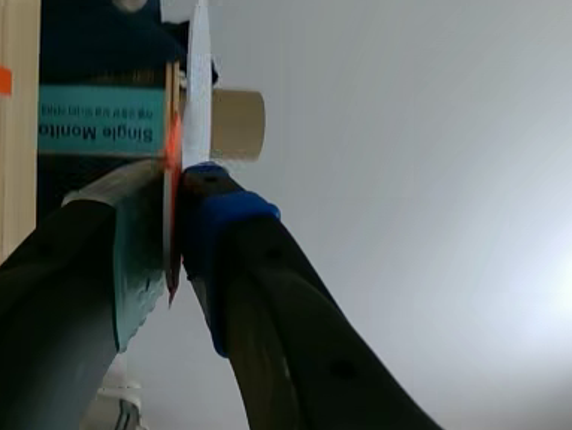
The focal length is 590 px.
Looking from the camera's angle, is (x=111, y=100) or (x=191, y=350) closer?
(x=111, y=100)

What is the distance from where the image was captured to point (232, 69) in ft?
3.417

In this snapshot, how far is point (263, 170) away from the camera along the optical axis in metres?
1.270

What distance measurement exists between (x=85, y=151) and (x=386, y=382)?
53.7 cm

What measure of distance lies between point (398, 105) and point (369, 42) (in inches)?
6.45

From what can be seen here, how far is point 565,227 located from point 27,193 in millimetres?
1314

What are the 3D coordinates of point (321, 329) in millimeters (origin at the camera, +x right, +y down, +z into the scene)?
(4, 14, 75)

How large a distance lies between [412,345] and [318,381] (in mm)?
1906

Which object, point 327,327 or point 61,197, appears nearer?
point 327,327

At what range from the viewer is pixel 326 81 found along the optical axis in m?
1.073

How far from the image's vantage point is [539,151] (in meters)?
1.242

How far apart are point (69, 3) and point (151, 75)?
0.337ft

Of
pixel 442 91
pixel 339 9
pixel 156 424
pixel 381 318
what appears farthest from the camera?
pixel 156 424

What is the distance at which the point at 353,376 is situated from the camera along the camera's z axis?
68mm

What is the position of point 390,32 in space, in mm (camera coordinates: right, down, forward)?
(177, -312, 994)

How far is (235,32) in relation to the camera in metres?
0.978

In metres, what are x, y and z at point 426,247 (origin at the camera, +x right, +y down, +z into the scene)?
(0.346, 0.078, 1.501)

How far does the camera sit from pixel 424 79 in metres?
1.081

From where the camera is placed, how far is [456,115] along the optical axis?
1.156m

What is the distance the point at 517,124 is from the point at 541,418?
156.4cm

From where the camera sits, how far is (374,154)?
123.8 centimetres

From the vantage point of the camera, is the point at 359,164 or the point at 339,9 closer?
the point at 339,9

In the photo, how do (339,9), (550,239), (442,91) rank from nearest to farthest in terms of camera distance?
(339,9) → (442,91) → (550,239)
